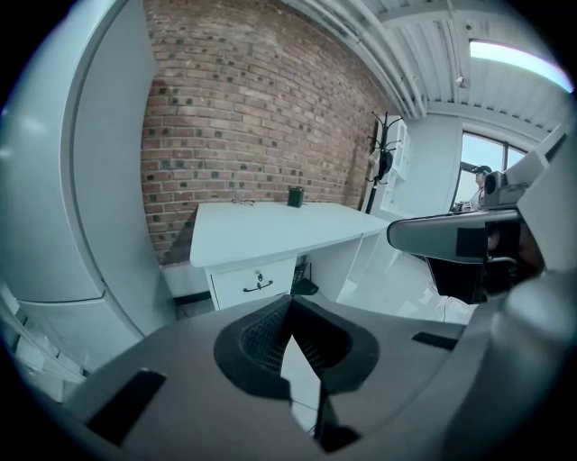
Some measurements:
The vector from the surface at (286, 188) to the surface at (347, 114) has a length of 100.2 centimetres.
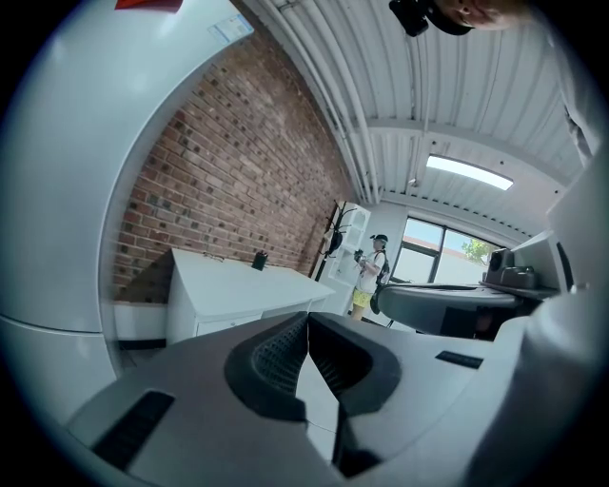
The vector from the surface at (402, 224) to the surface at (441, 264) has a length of 126.1 centimetres.
